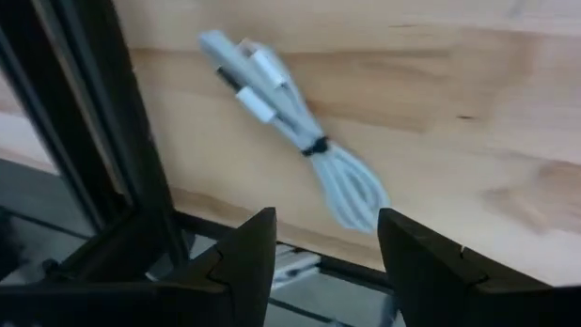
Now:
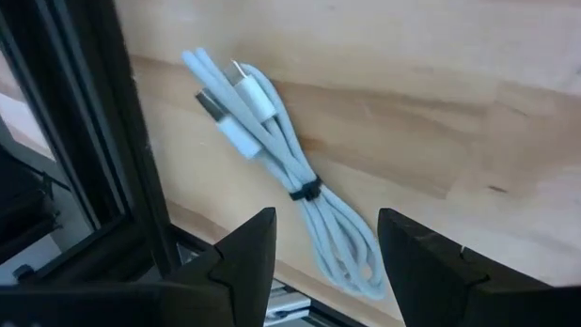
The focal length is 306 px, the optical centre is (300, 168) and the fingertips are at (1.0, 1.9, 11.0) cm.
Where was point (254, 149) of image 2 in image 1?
[269, 114]
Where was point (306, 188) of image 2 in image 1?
[315, 144]
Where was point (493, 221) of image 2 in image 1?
[464, 145]
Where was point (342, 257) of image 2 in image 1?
[354, 202]
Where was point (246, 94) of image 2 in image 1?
[258, 66]
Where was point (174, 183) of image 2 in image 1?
[178, 169]
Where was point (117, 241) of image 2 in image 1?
[126, 232]
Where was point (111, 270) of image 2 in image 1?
[126, 259]
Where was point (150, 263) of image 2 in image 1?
[160, 252]
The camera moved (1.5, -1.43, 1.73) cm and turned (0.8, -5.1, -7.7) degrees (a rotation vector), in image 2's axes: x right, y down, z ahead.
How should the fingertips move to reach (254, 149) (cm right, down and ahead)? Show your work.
Match in image 1: (269, 114)
Lens distortion: small
With the camera's turn undone = (269, 114) rotated by (-0.8, 5.1, 7.7) degrees = (303, 117)
Parallax in x = 303 - 254 = 49 px
Pixels from centre = 303 - 300 = 3 px
Depth = (focal length * move right - pixels from centre * move ahead) / parallax = (306 * 1.5 - 3 * 1.73) / 49 = (459 - 5.19) / 49 = 453.81 / 49 = 9.3 cm
Right of the camera = (x - centre x) * depth / focal length = (254 - 300) * 9.3 / 306 = -1.4 cm
Down from the camera = (y - centre y) * depth / focal length = (149 - 168) * 9.3 / 306 = -0.6 cm
Offset = (right, down, depth) - fingertips = (-1.4, -0.6, 9.3) - (1.0, 1.9, 11.0) = (-2.4, -2.5, -1.7) cm
Between the fingers? no
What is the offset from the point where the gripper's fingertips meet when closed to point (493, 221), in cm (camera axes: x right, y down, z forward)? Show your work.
Match in image 1: (464, 145)
Lens distortion: small
With the camera's turn undone = (464, 145) rotated by (-0.8, 5.1, 7.7) degrees = (502, 173)
Parallax in y = 173 - 221 = -48 px
Pixels from centre = 173 - 168 = 5 px
Depth = (focal length * move down - pixels from centre * move ahead) / parallax = (306 * (-1.43) - 5 * 1.73) / (-48) = (-437.58 - 8.65) / (-48) = -446.23 / (-48) = 9.3 cm
Right of the camera = (x - centre x) * depth / focal length = (493 - 300) * 9.3 / 306 = 5.9 cm
Down from the camera = (y - centre y) * depth / focal length = (221 - 168) * 9.3 / 306 = 1.6 cm
Offset = (right, down, depth) - fingertips = (5.9, 1.6, 9.3) - (1.0, 1.9, 11.0) = (4.9, -0.3, -1.7) cm
Between the fingers? maybe
